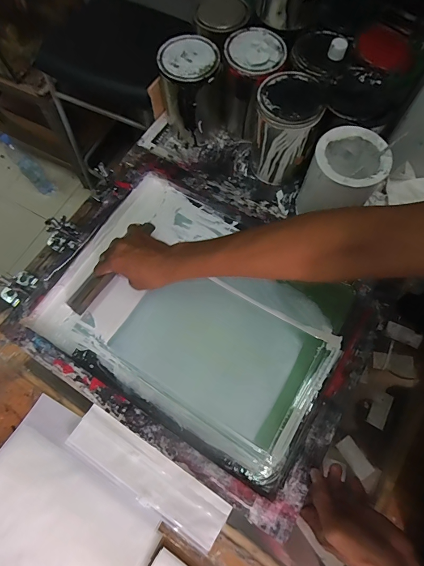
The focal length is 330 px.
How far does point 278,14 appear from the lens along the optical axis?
544 mm

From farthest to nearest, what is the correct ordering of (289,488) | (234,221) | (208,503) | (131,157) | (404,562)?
(131,157) → (234,221) → (208,503) → (289,488) → (404,562)

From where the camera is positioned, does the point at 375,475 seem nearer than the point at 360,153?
Yes

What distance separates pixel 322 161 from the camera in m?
0.487

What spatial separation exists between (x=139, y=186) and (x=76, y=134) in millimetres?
733

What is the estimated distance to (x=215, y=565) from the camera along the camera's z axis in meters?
0.438

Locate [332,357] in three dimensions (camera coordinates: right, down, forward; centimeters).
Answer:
(18.2, 11.2, 49.5)

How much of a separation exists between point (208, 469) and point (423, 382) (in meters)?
0.351

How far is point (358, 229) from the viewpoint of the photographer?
1.051ft

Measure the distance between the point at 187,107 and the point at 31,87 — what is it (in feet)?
2.579

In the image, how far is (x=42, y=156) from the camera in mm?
1433

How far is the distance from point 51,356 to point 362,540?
45.5cm

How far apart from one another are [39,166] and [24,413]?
4.142 feet

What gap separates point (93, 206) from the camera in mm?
621

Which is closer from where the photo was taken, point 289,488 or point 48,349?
point 289,488

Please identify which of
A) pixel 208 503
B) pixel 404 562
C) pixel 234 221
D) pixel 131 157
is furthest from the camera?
pixel 131 157

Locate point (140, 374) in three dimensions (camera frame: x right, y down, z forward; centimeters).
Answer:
(-11.1, 14.0, 50.6)

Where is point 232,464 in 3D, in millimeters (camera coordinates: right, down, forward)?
(28, 251, 453)

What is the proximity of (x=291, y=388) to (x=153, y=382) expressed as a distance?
0.209 meters

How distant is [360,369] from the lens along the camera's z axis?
18.09 inches

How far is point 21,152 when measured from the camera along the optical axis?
138.7 cm

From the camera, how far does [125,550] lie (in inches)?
17.20

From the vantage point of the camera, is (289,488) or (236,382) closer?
(289,488)
